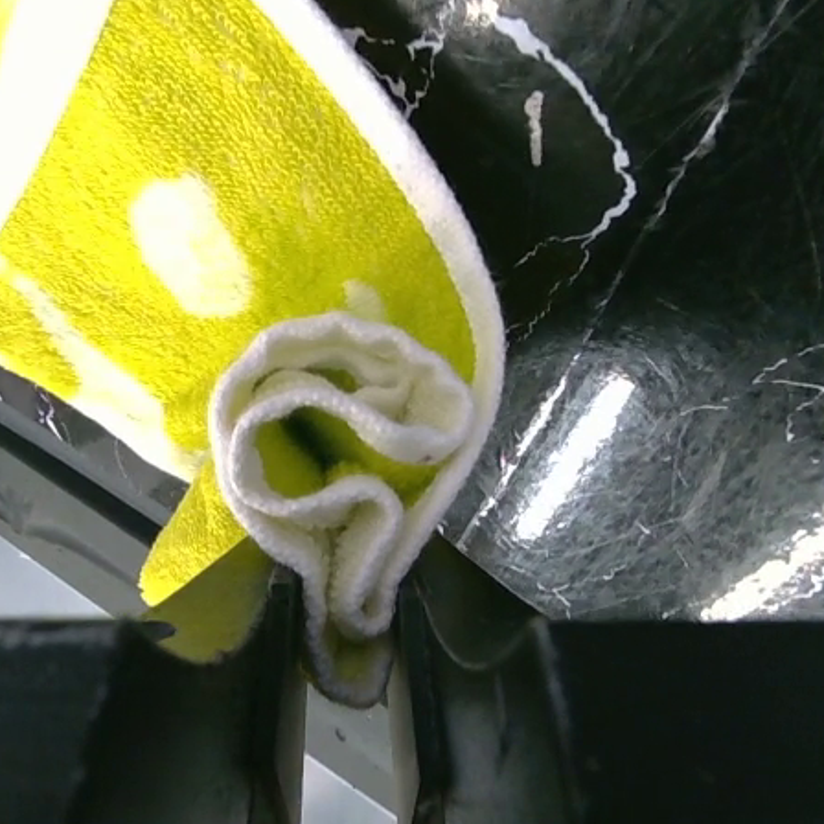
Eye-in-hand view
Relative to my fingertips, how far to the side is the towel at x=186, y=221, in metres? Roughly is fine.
Should be 0.03 metres to the left.
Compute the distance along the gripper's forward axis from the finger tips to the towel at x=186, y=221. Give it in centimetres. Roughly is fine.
Around 4 centimetres forward.
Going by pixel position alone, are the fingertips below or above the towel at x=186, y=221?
In the picture, the fingertips are below the towel at x=186, y=221.
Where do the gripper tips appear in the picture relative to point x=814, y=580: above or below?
The gripper tips appear above point x=814, y=580 in the picture.
